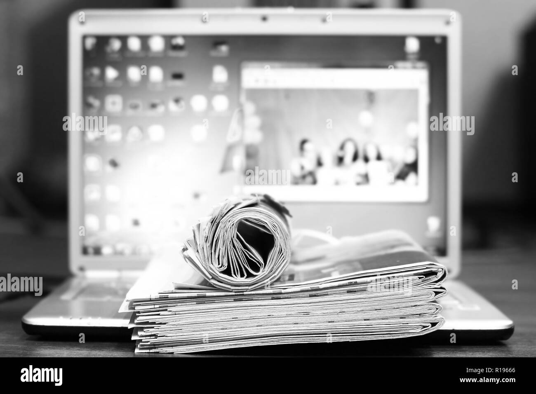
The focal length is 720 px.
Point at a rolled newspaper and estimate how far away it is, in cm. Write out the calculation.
Pixel: (241, 242)
Endpoints: (189, 264), (288, 222)
Size in the image = sqrt((288 - 189)^2 + (264 - 222)^2) = 108 px
Physical size: about 7.3 cm
Distance from the camera = focal length * physical size / size in the image = 720 * 7.3 / 108 = 48.7 cm
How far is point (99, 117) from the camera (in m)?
0.672
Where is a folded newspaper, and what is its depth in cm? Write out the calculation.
Pixel: (273, 301)
Endpoints: (130, 290), (444, 279)
Size in the image = sqrt((444 - 130)^2 + (290 - 279)^2) = 314 px
Physical size: about 21.3 cm
Distance from the camera = focal length * physical size / size in the image = 720 * 21.3 / 314 = 48.8 cm
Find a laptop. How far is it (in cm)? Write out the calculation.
Pixel: (292, 125)
Endpoints: (71, 158), (465, 121)
Size in the image = sqrt((465 - 71)^2 + (158 - 121)^2) = 396 px
Physical size: about 36.8 cm
Distance from the camera = focal length * physical size / size in the image = 720 * 36.8 / 396 = 66.9 cm
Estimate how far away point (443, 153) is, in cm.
67.1
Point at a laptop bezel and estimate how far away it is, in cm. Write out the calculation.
Pixel: (260, 26)
Endpoints: (70, 99), (459, 64)
Size in the image = sqrt((459 - 70)^2 + (99 - 64)^2) = 391 px
Physical size: about 36.2 cm
Distance from the camera = focal length * physical size / size in the image = 720 * 36.2 / 391 = 66.7 cm
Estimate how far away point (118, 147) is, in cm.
67.2
